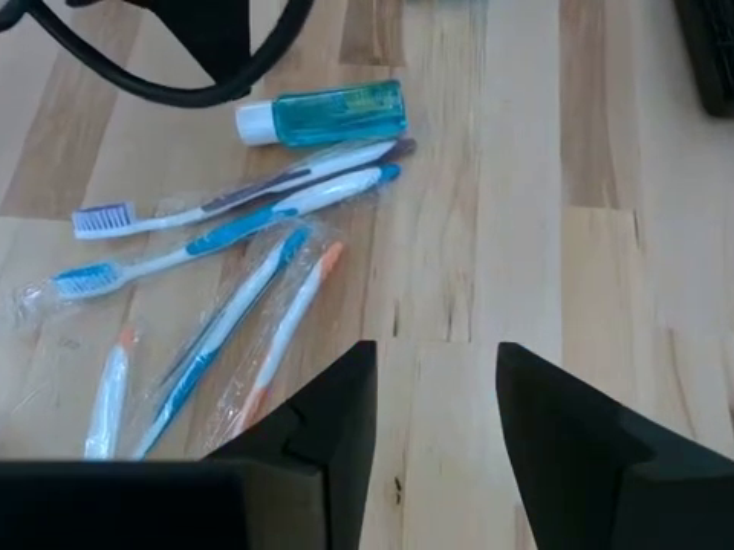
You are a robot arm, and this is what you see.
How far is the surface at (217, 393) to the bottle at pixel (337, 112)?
15.8 centimetres
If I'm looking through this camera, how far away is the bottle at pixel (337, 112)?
26.8 centimetres
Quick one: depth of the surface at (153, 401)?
24.4 centimetres
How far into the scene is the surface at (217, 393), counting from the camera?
24.3 centimetres
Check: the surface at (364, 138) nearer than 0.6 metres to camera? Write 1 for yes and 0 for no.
1
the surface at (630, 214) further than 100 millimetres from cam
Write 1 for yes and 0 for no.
1
